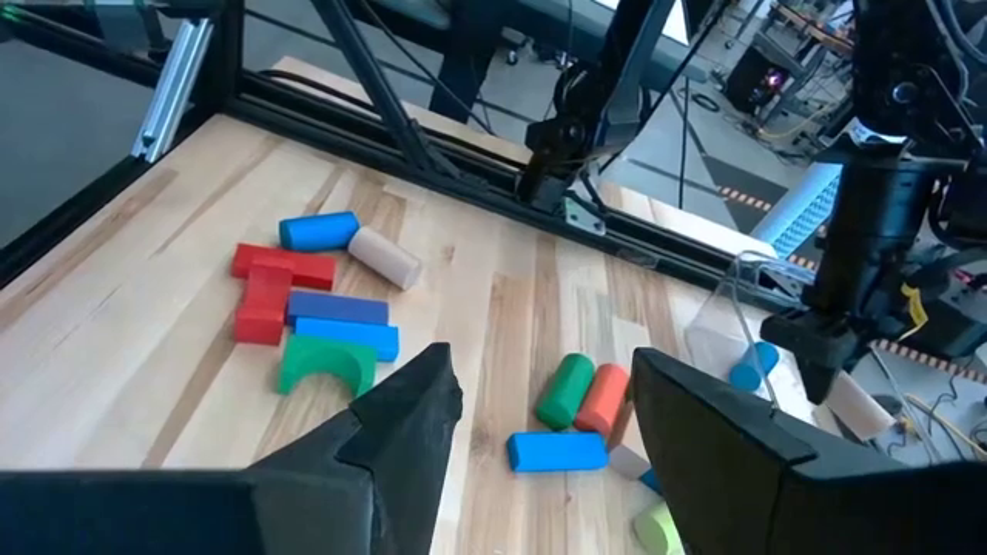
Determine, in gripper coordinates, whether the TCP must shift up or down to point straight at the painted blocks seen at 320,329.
down
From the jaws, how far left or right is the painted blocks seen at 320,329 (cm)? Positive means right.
-14.5
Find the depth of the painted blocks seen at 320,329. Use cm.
36.0
